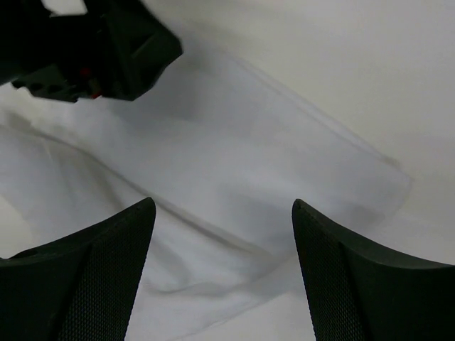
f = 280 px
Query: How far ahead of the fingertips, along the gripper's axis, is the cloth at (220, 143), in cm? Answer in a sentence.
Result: Only counting the approach direction, the cloth at (220, 143) is forward of the fingertip plane by 10.1cm.
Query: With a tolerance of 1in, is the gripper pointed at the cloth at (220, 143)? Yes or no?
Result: no
